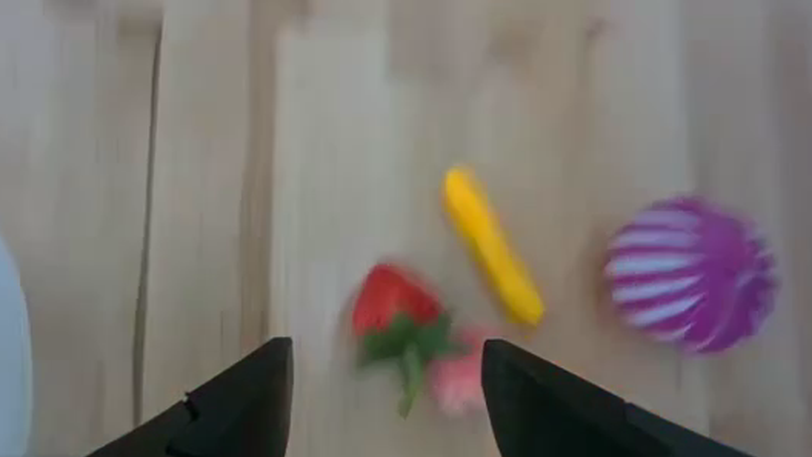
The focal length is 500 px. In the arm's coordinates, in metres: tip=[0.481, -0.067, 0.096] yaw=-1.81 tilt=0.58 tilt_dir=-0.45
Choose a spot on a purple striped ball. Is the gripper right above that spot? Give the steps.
Purple striped ball: at (689, 265)
Spot straight below the gripper: (344, 369)
Offset right in the image ≈ 0.110 m
Offset up in the image ≈ 0.033 m
Image right, in the arm's axes = (cos(yaw), sin(yaw)) = (cos(-1.81), sin(-1.81)) = (-0.237, -0.972)
Image up, in the arm's axes = (-sin(yaw), cos(yaw)) = (0.972, -0.237)
Move = offset right × image right + offset up × image up = 0.110 × (-0.237, -0.972) + 0.033 × (0.972, -0.237) = (0.006, -0.115) m
Goal = tip + move = (0.481, -0.067) + (0.006, -0.115) = (0.487, -0.182) m
Distance to move = √(0.006² + (-0.115)²) = 0.115 m
Lined up (within 0.02 m)? 0.115 ≥ 0.02, so no
